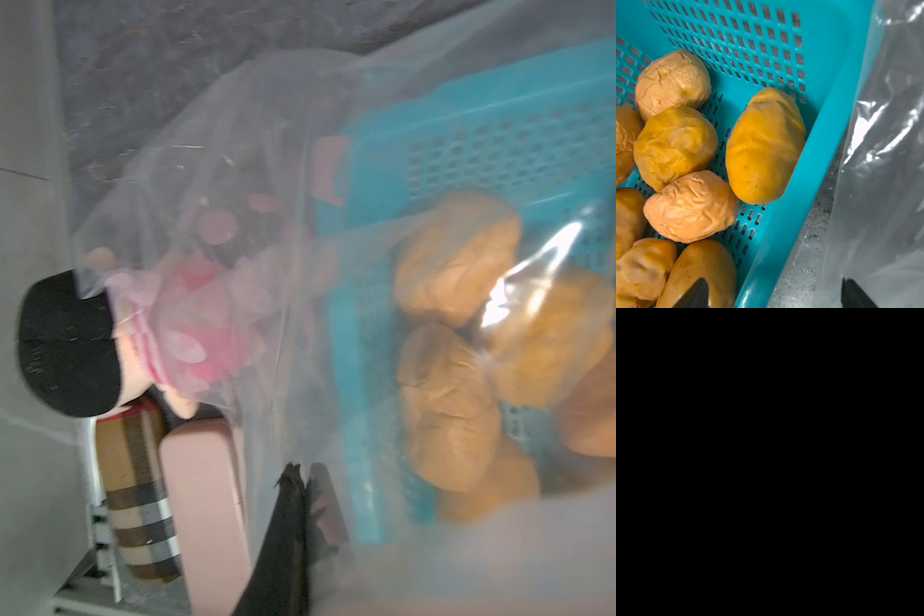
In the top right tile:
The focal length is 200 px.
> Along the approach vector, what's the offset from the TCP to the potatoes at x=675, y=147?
10.1 centimetres
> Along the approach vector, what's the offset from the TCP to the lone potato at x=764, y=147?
7.2 centimetres
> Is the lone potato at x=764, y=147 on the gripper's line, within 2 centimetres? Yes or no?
No
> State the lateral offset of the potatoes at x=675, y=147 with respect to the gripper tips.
Left by 8.9 centimetres
